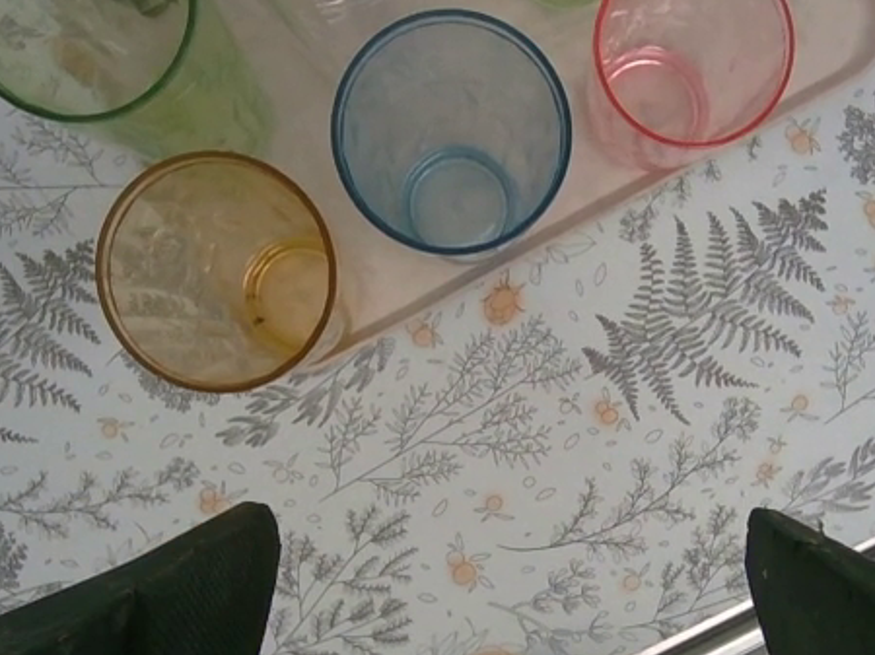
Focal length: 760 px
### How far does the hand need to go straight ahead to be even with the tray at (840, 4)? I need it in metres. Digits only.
0.348

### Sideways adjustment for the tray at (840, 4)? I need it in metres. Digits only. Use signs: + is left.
-0.174

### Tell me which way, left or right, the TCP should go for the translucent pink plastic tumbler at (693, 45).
right

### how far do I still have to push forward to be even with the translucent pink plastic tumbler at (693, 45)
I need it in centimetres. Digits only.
31.8

